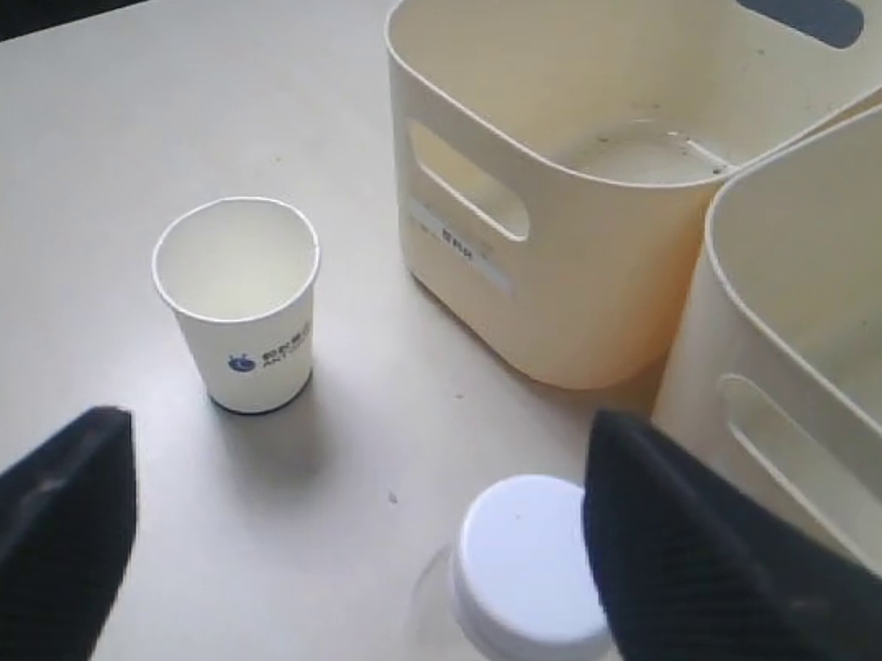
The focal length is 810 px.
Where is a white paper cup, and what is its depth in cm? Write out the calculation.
Location: (235, 263)
Edges: (209, 204), (299, 392)
Size in the image = √((299 − 209)² + (392 − 204)²) = 208 px
Physical size ≈ 9.8 cm
Depth = focal length × physical size ÷ size in the image = 810 × 9.8 ÷ 208 = 38.2 cm
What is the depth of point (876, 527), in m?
0.339
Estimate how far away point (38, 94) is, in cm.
59.0
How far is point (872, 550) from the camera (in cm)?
33.4
